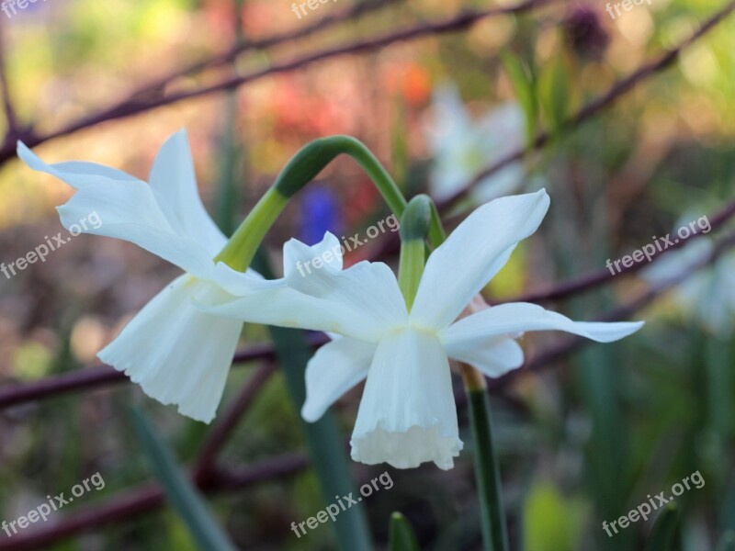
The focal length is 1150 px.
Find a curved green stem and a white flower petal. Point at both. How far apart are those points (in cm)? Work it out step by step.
Curved green stem: at (294, 184), depth ≈ 17.8 cm
White flower petal: at (315, 298), depth ≈ 16.6 cm
Offset across the image ≈ 1.8 cm
Depth offset = 17.8 - 16.6 = 1.2 cm
Total distance = √(offset across the image² + depth offset²) = √(1.8² + 1.2²) = 2.2 cm
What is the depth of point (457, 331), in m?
0.172
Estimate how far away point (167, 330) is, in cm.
18.5
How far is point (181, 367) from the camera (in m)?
0.182
